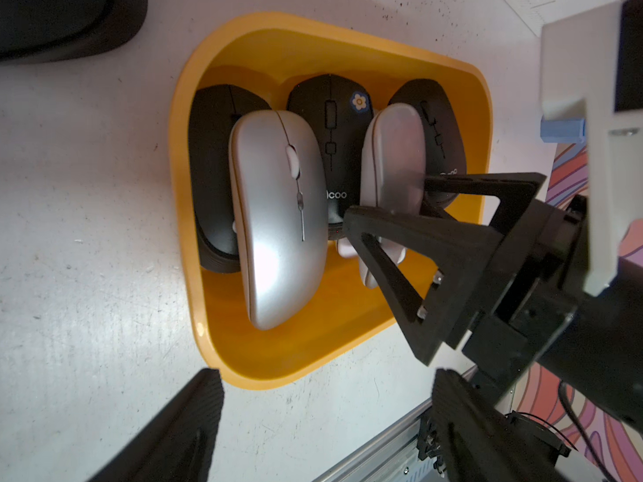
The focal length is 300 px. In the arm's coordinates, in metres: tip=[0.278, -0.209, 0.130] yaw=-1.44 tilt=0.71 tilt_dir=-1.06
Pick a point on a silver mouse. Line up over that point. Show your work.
Silver mouse: at (278, 184)
Spot straight below the gripper: (243, 306)
Gap right in the picture ≈ 0.020 m
Gap up in the picture ≈ 0.054 m
Picture right, in the arm's axes = (cos(yaw), sin(yaw)) = (cos(-1.44), sin(-1.44)) = (0.130, -0.991)
Picture up, in the arm's axes = (-sin(yaw), cos(yaw)) = (0.991, 0.130)
Move = gap right * picture right + gap up * picture up = 0.020 * (0.130, -0.991) + 0.054 * (0.991, 0.130) = (0.056, -0.013) m
Goal = tip + move = (0.278, -0.209) + (0.056, -0.013) = (0.334, -0.222) m
Distance to move = sqrt(0.056^2 + (-0.013)^2) = 0.057 m
Lined up before the move (within 0.02 m)? 0.057 >= 0.02, so no
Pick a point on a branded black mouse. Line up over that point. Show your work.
Branded black mouse: at (422, 93)
Spot straight below the gripper: (243, 306)
Gap right in the picture ≈ 0.141 m
Gap up in the picture ≈ 0.105 m
Picture right, in the arm's axes = (cos(yaw), sin(yaw)) = (cos(-1.44), sin(-1.44)) = (0.130, -0.991)
Picture up, in the arm's axes = (-sin(yaw), cos(yaw)) = (0.991, 0.130)
Move = gap right * picture right + gap up * picture up = 0.141 * (0.130, -0.991) + 0.105 * (0.991, 0.130) = (0.122, -0.126) m
Goal = tip + move = (0.278, -0.209) + (0.122, -0.126) = (0.400, -0.335) m
Distance to move = sqrt(0.122^2 + (-0.126)^2) = 0.175 m
Lined up before the move (within 0.02 m)? 0.175 >= 0.02, so no
